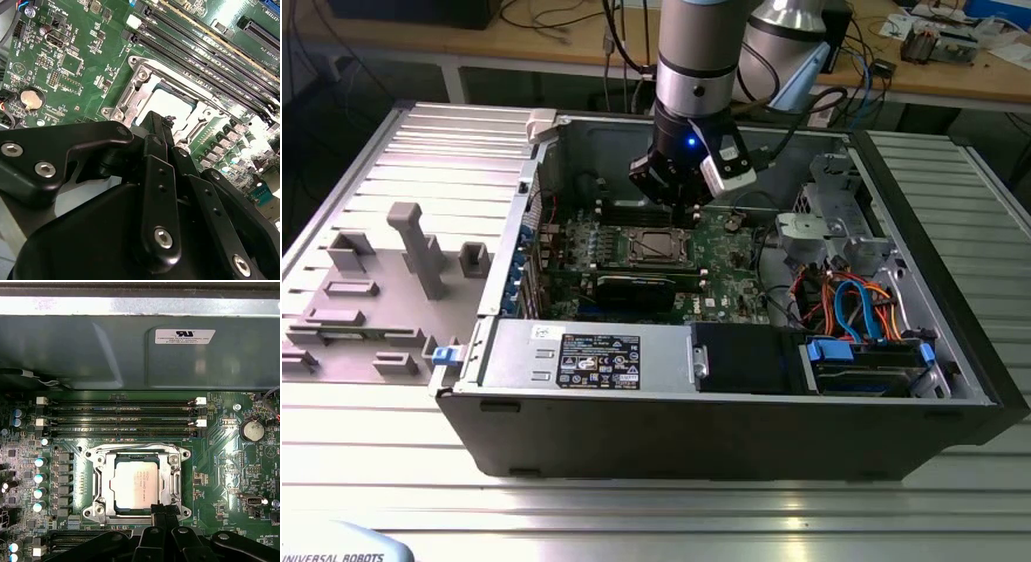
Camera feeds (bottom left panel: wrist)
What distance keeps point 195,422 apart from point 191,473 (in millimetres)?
50

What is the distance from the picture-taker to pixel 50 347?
0.144m

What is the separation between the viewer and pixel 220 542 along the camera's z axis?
10.2 centimetres

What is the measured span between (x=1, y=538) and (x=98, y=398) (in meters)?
0.160

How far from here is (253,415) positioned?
226 millimetres

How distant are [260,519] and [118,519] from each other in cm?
13.8

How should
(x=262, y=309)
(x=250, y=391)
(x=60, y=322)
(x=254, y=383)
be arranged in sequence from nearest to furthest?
(x=262, y=309) < (x=60, y=322) < (x=254, y=383) < (x=250, y=391)

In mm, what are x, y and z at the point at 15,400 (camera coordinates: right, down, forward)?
(-123, -22, 233)

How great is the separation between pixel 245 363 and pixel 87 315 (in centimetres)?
11.8

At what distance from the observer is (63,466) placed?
0.716 feet

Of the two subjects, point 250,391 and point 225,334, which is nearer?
point 225,334

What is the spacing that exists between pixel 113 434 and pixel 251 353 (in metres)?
0.140

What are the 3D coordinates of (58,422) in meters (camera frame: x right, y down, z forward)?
(-0.078, 0.000, 0.226)

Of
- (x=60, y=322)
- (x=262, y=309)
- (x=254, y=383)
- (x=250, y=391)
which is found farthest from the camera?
(x=250, y=391)

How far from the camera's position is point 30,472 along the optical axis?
0.225 m

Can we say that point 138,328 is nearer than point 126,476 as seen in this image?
Yes

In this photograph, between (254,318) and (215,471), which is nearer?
(254,318)

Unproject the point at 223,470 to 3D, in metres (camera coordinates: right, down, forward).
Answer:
(0.082, 0.048, 0.221)

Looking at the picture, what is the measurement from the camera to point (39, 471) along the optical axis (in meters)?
0.225

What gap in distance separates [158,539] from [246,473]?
0.502 ft

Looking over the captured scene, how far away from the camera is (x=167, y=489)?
21.3 centimetres

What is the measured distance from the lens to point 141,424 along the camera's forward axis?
226 mm

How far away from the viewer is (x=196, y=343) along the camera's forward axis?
0.128m
